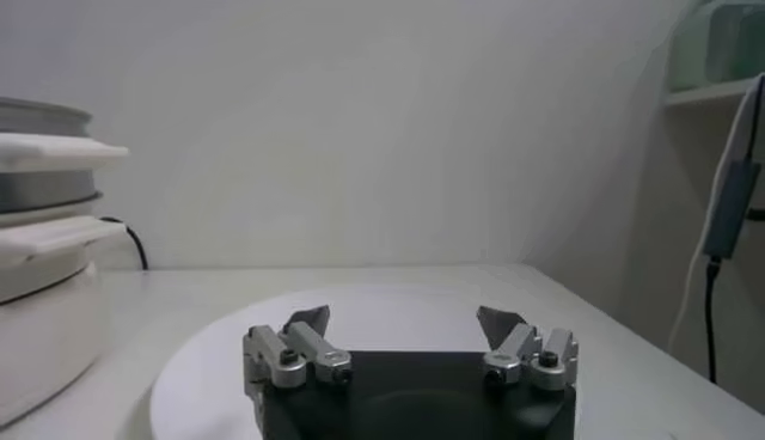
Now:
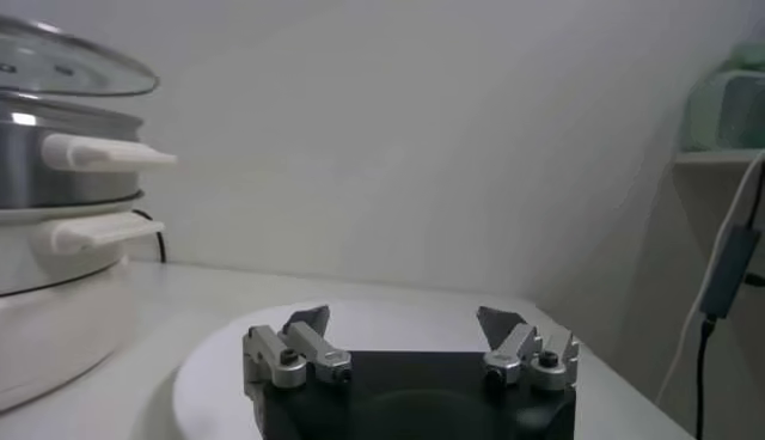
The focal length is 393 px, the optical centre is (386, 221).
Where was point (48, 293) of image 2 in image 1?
[3, 311]
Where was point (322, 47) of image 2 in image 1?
[283, 22]
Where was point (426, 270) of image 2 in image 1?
[419, 246]
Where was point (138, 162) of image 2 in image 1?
[79, 156]
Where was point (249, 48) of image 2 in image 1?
[205, 32]
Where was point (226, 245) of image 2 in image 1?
[209, 243]
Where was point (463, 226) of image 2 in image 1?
[452, 196]
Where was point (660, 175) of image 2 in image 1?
[650, 120]
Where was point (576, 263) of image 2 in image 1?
[573, 221]
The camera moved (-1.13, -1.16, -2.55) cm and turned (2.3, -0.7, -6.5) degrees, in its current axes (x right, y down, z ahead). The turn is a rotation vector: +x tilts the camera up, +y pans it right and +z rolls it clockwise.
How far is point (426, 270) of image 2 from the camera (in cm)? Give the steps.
Match in image 1: (419, 246)
Lens distortion: small
With the camera's turn undone = (419, 246) rotated by (-2.3, 0.7, 6.5) degrees = (420, 266)
Shift in x = 420 - 426 = -6 px, too small to triangulate
Depth ≈ 67.2 cm
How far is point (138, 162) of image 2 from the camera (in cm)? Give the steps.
Match in image 1: (79, 156)
Lens distortion: small
With the camera's turn undone = (79, 156) rotated by (-2.3, 0.7, 6.5) degrees = (97, 139)
Shift in x = 97 - 138 = -41 px
Pixels from centre = 97 - 386 = -289 px
Depth = (focal length · move right - pixels from centre · move ahead) / shift = (393 · (-1.13) - (-289) · (-2.55)) / (-41) = (-444.09 - 736.95) / (-41) = -1181.04 / (-41) = 28.8 cm
